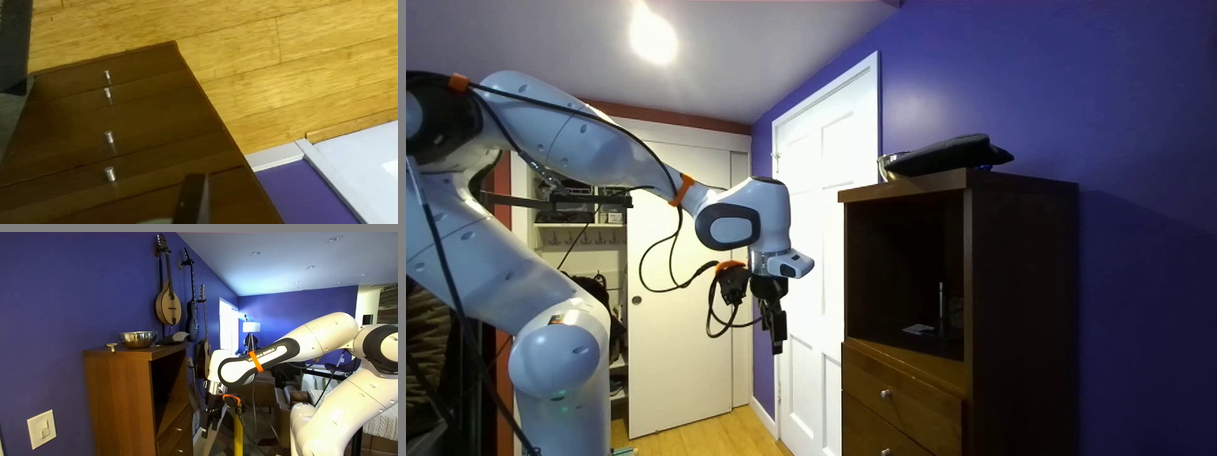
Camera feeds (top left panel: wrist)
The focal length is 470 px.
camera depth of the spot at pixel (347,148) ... 1.42 m
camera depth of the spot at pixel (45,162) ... 0.75 m
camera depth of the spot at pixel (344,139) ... 1.48 m
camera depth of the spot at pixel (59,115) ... 0.93 m
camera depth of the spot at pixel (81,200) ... 0.62 m
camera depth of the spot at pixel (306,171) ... 1.36 m
